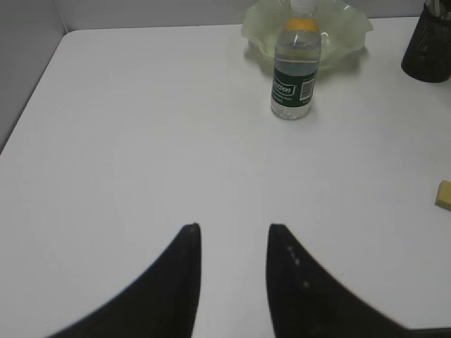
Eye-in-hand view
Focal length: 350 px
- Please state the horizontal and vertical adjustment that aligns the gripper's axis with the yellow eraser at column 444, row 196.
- 9.6in to the right, then 4.4in down
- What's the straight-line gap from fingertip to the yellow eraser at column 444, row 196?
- roughly 14.6in
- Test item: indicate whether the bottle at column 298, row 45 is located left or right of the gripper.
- right
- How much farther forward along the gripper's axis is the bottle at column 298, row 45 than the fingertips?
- roughly 13.4in
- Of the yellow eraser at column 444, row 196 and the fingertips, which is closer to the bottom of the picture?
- the fingertips
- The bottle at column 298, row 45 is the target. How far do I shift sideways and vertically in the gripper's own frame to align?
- 3.3in to the right, then 1.9in up
